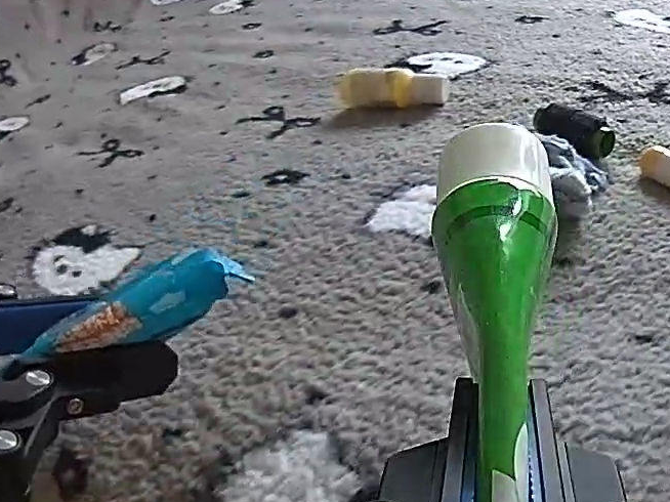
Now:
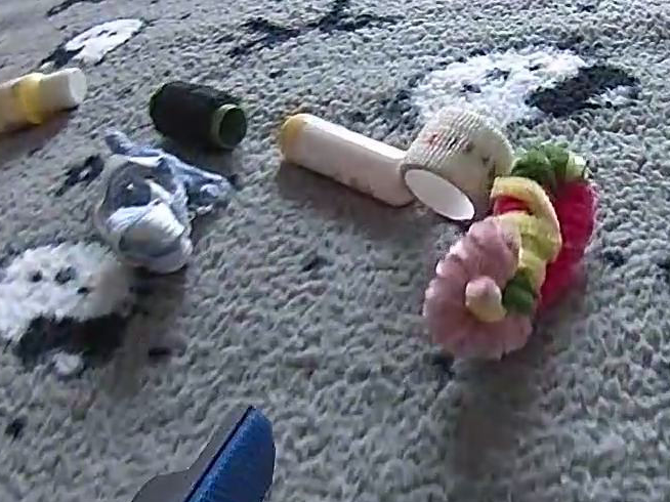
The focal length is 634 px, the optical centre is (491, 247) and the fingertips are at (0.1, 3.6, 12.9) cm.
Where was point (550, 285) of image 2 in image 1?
out of view
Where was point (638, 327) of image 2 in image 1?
out of view
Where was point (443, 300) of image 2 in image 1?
out of view
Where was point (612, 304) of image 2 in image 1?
out of view
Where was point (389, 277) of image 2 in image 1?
out of view
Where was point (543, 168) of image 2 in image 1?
out of view
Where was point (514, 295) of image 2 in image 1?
out of view
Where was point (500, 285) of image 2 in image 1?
out of view
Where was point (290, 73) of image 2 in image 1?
[633, 122]
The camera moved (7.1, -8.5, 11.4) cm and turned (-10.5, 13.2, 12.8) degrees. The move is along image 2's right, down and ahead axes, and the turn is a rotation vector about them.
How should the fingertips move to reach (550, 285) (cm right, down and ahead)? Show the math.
Match in image 1: out of view, so can't triangulate
Estimated depth ~ 18.4 cm
Right of the camera = (x - centre x) * depth / focal length = (550 - 491) * 18.4 / 634 = 1.7 cm
Down from the camera = (y - centre y) * depth / focal length = (285 - 247) * 18.4 / 634 = 1.1 cm
From the fingertips = (right, down, depth) - fingertips = (1.7, 1.1, 18.4) - (0.1, 3.6, 12.9) = (1.6, -2.5, 5.5) cm
Between the fingers? no
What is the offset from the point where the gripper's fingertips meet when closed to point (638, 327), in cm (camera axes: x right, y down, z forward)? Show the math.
Match in image 1: out of view, so can't triangulate
Estimated depth ~ 17.8 cm
Right of the camera = (x - centre x) * depth / focal length = (638 - 491) * 17.8 / 634 = 4.1 cm
Down from the camera = (y - centre y) * depth / focal length = (327 - 247) * 17.8 / 634 = 2.2 cm
From the fingertips = (right, down, depth) - fingertips = (4.1, 2.2, 17.8) - (0.1, 3.6, 12.9) = (4.0, -1.4, 4.9) cm
Between the fingers? no
